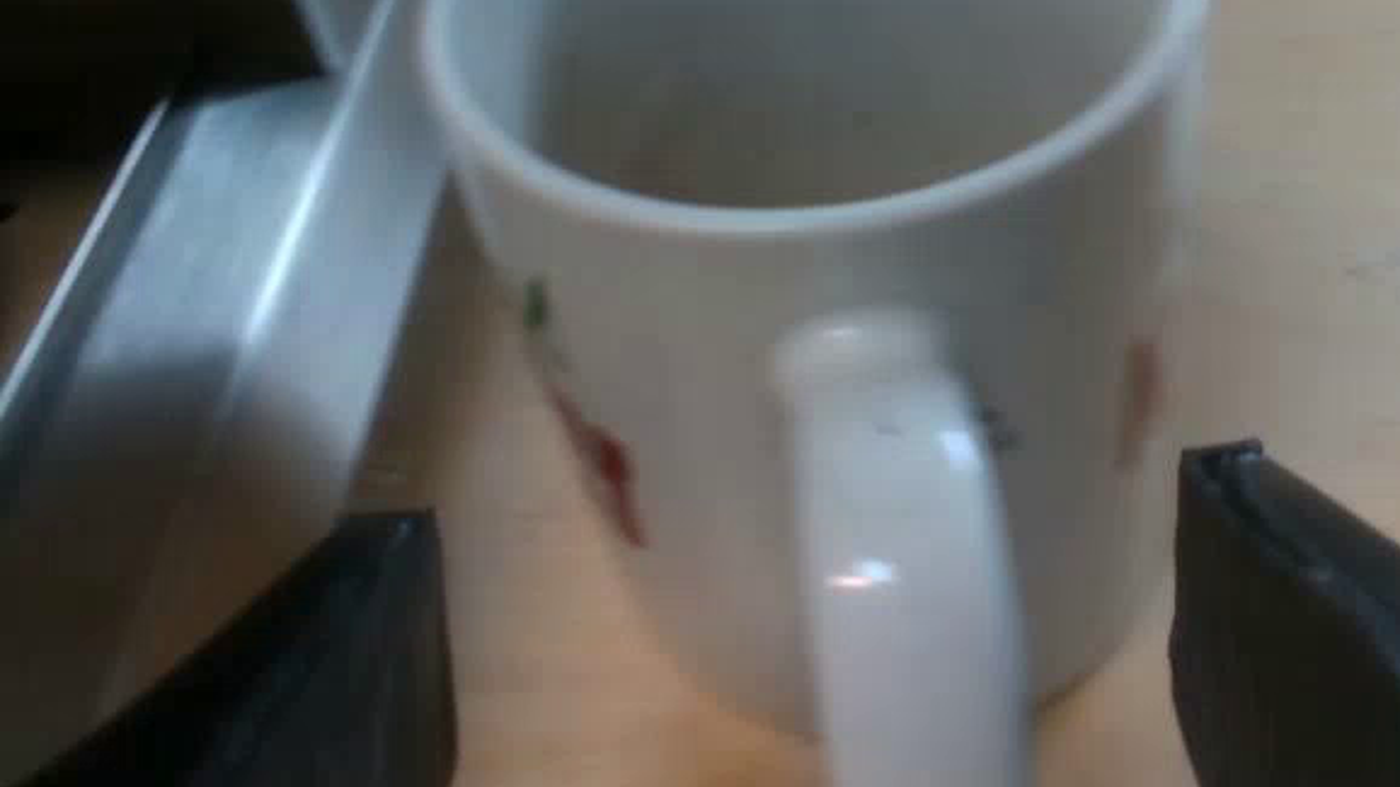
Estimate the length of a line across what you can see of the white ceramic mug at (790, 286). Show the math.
True size ≈ 7.4 cm
Endpoints: (492, 261), (1155, 318)
Size in the image = √((1155 − 492)² + (318 − 261)²) = 665 px
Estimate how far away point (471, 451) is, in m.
0.235
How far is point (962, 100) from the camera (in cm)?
19.9
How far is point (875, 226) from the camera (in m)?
0.132
